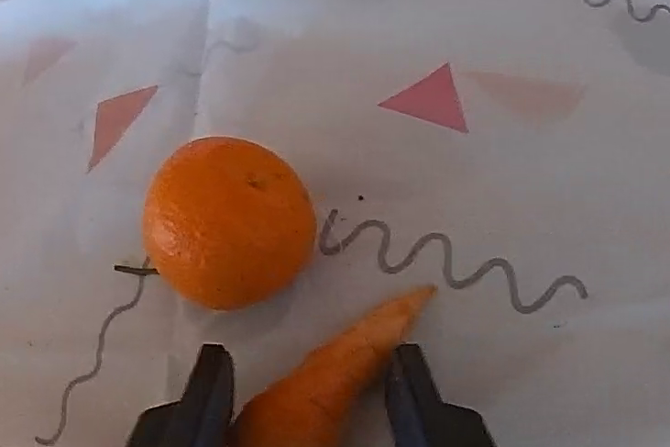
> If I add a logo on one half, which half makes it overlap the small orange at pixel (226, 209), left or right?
left
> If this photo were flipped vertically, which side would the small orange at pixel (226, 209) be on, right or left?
left
